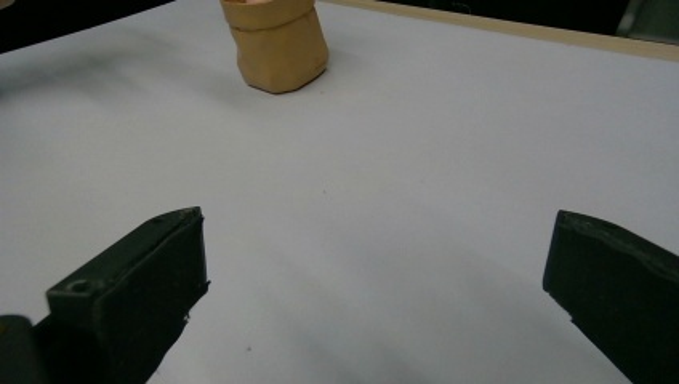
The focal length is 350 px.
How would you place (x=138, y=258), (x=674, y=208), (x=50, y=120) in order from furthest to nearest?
(x=50, y=120) > (x=674, y=208) > (x=138, y=258)

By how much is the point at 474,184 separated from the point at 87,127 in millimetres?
331

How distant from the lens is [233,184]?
0.755 feet

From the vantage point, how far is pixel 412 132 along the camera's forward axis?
0.249 meters

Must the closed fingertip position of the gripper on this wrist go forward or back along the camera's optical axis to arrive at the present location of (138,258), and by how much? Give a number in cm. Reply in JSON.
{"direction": "back", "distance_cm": 4.9}

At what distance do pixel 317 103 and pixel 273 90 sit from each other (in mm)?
48

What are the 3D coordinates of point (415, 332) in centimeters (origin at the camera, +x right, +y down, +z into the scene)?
(3.2, 5.9, 14.7)

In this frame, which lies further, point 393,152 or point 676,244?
point 393,152

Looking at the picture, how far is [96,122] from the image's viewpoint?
318 millimetres

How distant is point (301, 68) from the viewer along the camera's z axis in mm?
308

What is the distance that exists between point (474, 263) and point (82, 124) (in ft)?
1.156

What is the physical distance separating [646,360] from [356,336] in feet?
0.334

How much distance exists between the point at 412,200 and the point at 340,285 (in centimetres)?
6.7

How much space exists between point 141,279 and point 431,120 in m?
0.229

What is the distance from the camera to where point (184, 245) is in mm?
76

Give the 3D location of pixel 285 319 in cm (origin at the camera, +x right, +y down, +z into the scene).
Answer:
(-2.4, 5.8, 15.8)

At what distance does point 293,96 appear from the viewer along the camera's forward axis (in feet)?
1.010

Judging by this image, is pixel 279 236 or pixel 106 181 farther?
pixel 106 181

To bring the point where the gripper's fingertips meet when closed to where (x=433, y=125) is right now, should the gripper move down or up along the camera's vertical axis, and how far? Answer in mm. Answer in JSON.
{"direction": "up", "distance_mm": 54}

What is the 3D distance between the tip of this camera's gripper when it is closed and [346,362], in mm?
70

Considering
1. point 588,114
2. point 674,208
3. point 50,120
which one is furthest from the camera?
point 50,120

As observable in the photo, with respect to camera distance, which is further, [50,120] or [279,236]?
[50,120]

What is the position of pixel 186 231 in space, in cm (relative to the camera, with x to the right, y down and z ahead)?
(-3.4, 0.9, 7.7)

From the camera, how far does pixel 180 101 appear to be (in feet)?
1.074

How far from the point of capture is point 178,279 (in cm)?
7.4

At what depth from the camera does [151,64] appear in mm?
406

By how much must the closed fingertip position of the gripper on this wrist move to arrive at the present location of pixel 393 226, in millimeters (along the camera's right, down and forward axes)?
(21, 12, 76)
